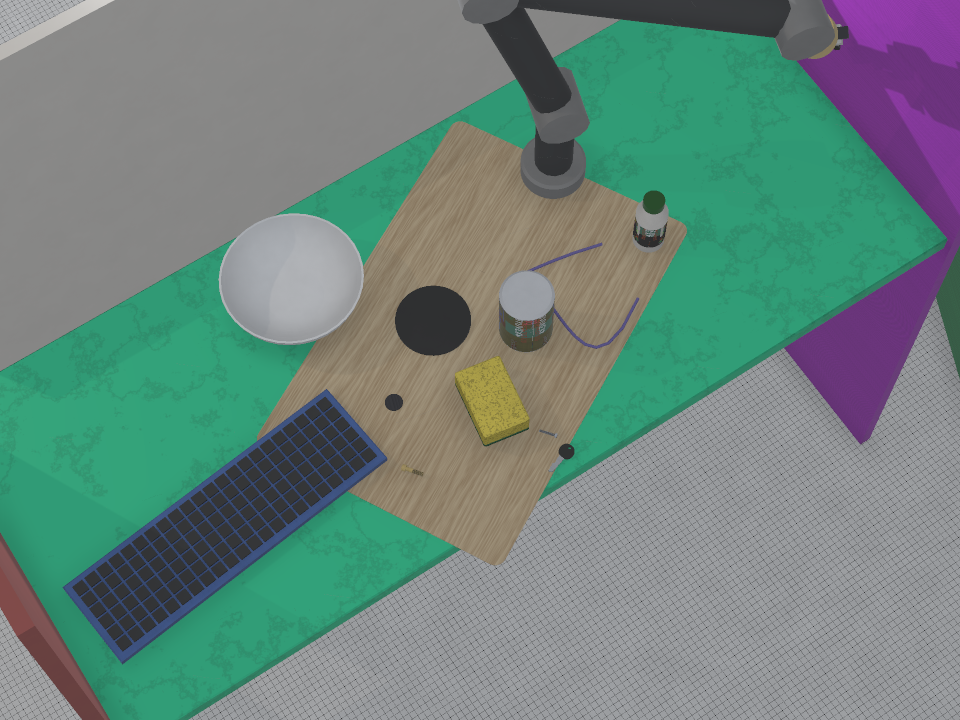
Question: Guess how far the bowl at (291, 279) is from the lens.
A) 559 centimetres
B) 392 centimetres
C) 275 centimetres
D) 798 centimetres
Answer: C)

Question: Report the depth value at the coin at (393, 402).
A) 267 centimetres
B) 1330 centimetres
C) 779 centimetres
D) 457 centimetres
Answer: A)

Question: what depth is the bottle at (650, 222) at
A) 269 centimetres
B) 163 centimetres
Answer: A)

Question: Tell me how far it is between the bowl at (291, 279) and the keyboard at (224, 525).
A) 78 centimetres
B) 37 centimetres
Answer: B)

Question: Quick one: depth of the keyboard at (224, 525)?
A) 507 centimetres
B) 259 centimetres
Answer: B)

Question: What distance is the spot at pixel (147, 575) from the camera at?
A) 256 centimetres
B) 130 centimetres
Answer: A)

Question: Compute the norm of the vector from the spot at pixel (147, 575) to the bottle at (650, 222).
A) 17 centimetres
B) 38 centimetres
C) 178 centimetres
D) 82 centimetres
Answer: D)

